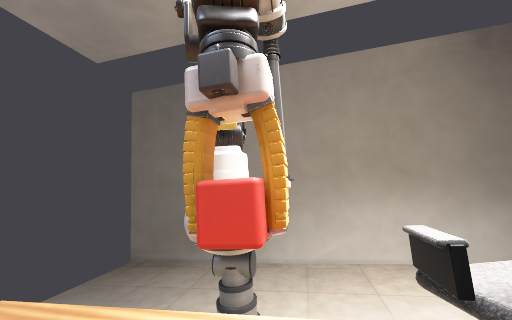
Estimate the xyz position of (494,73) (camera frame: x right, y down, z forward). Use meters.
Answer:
(2.768, -1.004, 2.513)

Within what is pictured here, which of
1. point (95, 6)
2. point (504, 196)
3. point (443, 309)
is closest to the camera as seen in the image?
point (443, 309)

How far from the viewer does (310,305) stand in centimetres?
178.1

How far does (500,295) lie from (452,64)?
2.924 meters

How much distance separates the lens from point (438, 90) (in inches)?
103.17

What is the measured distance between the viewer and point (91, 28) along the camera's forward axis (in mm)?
2224

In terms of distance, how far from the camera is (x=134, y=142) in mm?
3496

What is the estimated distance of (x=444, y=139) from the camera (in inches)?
100.37

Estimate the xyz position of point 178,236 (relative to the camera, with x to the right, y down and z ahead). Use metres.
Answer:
(-1.127, 1.113, 3.149)

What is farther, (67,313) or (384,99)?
(384,99)

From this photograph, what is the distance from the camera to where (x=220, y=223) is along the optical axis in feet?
0.602

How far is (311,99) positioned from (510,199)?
2.440 meters

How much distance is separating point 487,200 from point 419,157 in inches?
31.34

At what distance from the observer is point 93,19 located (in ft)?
6.935

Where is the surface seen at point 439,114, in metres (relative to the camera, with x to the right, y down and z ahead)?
(2.195, -0.544, 2.590)

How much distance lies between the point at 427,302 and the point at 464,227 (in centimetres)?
125.2

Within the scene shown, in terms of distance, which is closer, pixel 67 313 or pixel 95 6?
pixel 67 313

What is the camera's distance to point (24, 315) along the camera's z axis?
481mm

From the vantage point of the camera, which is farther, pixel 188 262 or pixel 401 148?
pixel 188 262

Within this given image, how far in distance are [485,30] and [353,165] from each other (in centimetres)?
221.2

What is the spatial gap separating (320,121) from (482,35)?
6.906ft

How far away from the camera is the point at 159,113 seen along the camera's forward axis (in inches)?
135.97

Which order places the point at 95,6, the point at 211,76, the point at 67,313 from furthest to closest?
the point at 95,6
the point at 67,313
the point at 211,76
